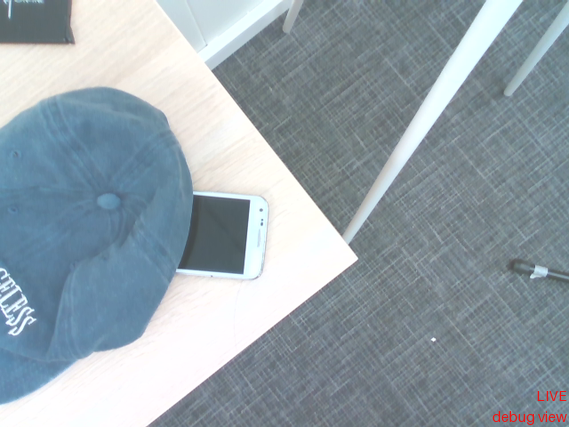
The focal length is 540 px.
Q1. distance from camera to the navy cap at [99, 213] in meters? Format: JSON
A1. {"estimate_m": 0.406}

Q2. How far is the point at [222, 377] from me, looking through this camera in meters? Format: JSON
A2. {"estimate_m": 1.180}

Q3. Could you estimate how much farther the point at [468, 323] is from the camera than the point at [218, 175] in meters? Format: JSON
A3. {"estimate_m": 0.740}

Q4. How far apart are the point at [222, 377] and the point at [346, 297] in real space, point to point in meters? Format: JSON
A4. {"estimate_m": 0.321}

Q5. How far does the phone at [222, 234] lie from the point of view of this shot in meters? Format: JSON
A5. {"estimate_m": 0.428}

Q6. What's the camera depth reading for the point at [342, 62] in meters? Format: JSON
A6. {"estimate_m": 1.250}

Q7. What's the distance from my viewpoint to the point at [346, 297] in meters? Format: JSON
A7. {"estimate_m": 1.187}

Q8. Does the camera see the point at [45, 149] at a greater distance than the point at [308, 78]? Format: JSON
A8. {"estimate": false}

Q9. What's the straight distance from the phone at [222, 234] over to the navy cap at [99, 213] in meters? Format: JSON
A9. {"estimate_m": 0.094}

